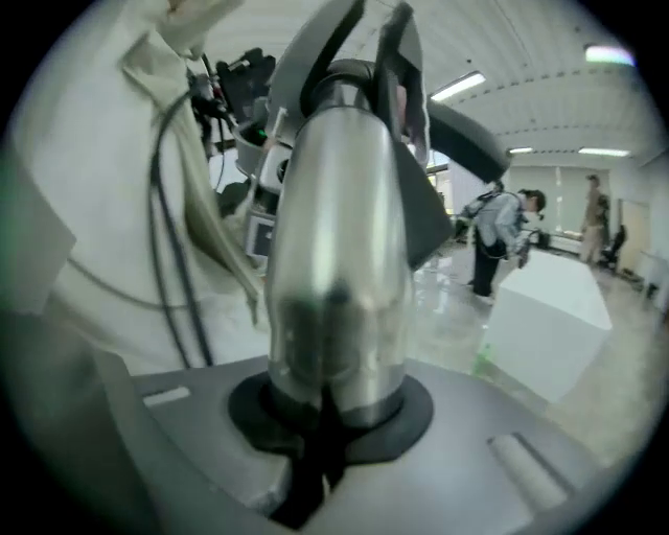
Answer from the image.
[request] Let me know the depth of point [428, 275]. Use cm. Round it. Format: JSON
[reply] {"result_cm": 215}
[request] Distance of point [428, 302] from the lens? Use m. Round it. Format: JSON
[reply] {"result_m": 1.53}
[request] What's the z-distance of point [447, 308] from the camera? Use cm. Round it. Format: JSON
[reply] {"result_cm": 135}
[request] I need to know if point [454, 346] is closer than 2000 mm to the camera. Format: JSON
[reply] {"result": true}
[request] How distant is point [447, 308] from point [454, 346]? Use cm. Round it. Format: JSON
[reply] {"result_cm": 52}
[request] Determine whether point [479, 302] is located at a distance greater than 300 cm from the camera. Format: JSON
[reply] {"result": false}
